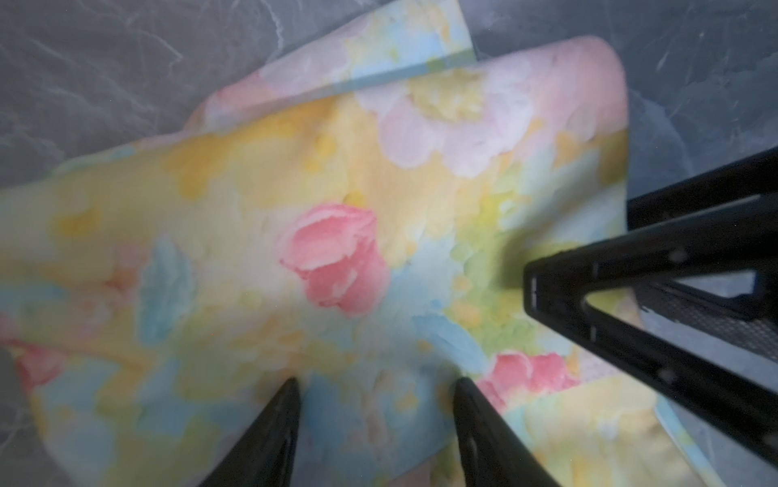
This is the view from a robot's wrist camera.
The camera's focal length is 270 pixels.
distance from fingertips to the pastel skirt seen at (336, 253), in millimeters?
Close to 49 mm.
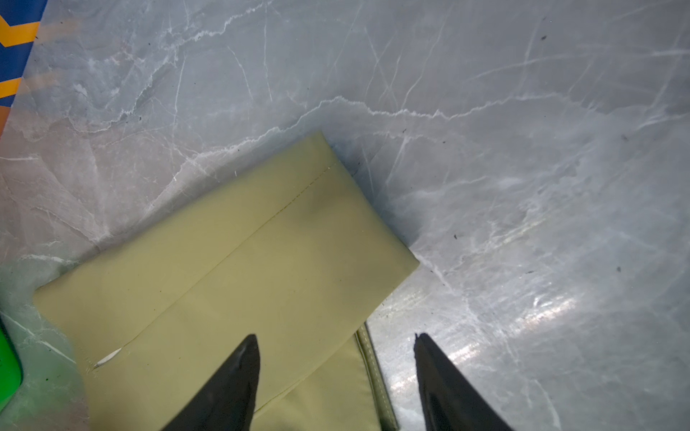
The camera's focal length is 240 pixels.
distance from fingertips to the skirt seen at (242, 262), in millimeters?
Close to 122 mm.
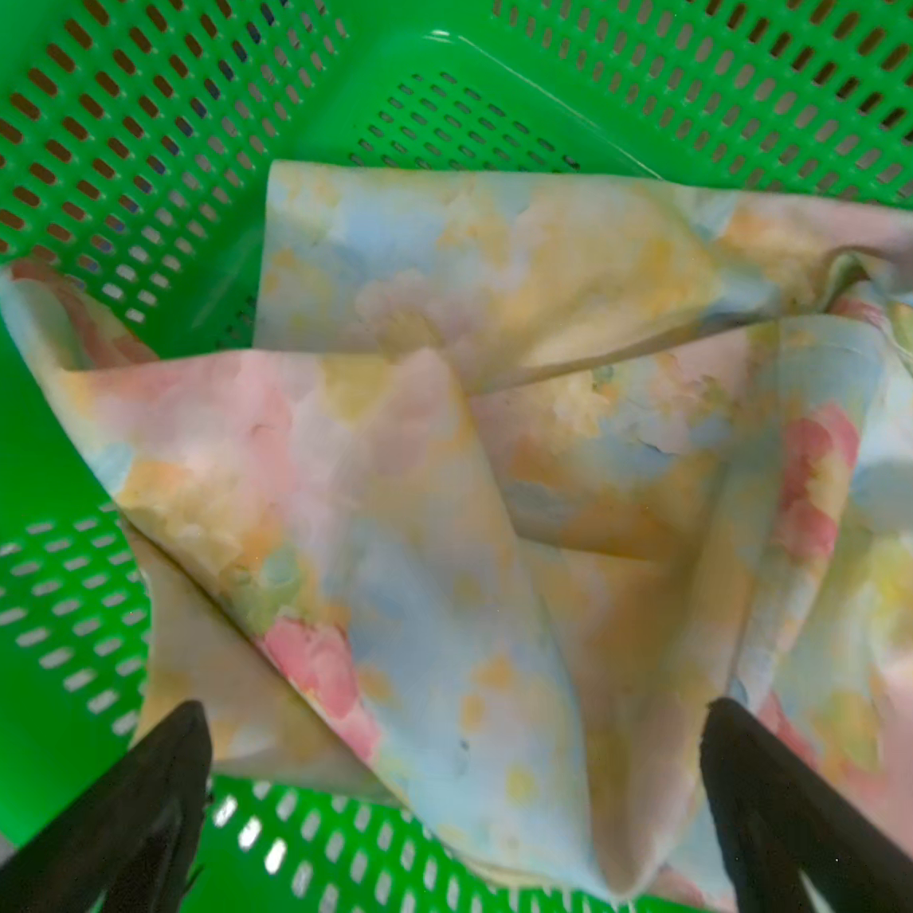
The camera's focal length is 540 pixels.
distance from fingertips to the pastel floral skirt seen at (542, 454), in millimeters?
Close to 103 mm.
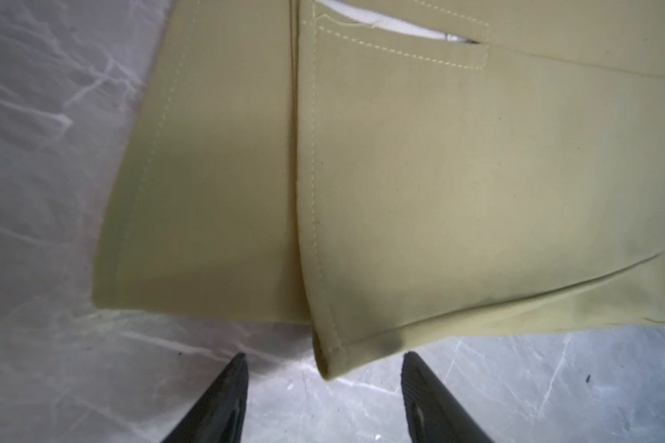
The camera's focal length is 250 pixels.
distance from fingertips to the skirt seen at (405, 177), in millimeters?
Close to 77 mm.
